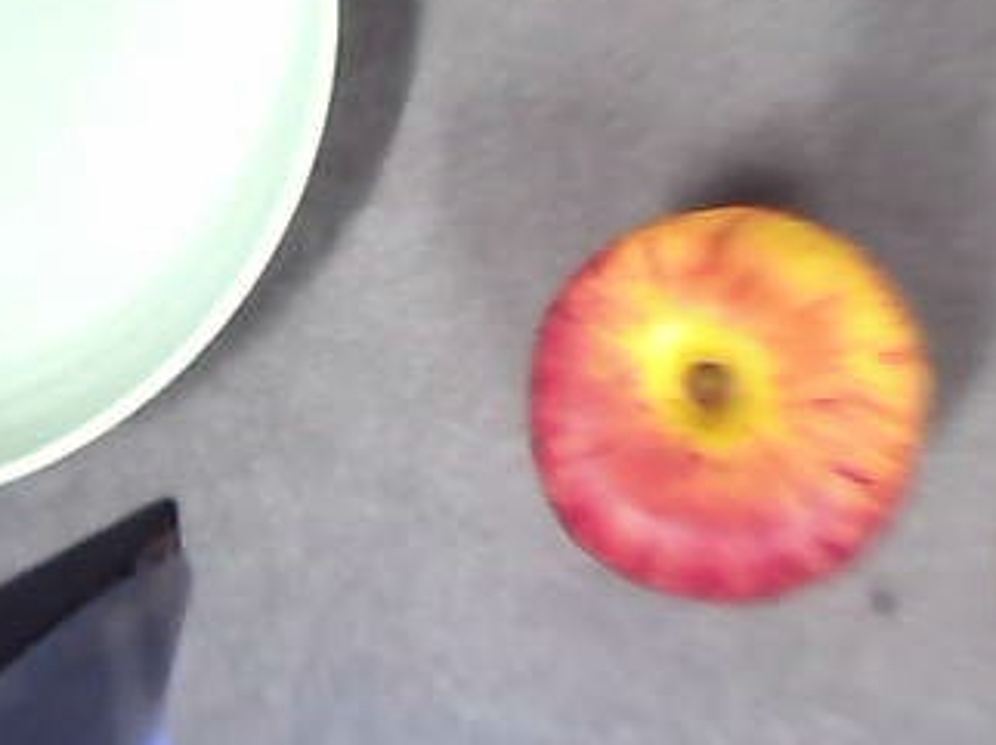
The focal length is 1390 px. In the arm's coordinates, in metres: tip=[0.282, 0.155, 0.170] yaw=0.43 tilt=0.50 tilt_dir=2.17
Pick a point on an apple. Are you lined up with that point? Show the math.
Apple: pixel (728, 366)
Going straight down, the gripper lands at: (654, 498)
Offset right in the picture ≈ 0.012 m
Offset up in the picture ≈ 0.022 m
Picture right, in the arm's axes = (cos(yaw), sin(yaw)) = (cos(0.43), sin(0.43)) = (0.909, 0.417)
Picture up, in the arm's axes = (-sin(yaw), cos(yaw)) = (-0.417, 0.909)
Move = offset right × picture right + offset up × picture up = 0.012 × (0.909, 0.417) + 0.022 × (-0.417, 0.909) = (0.002, 0.025) m
Target = tip + move = (0.282, 0.155) + (0.002, 0.025) = (0.284, 0.180) m
Distance to move = √(0.002² + 0.025²) = 0.025 m
Lined up (within 0.02 m)? 0.025 ≥ 0.02, so no
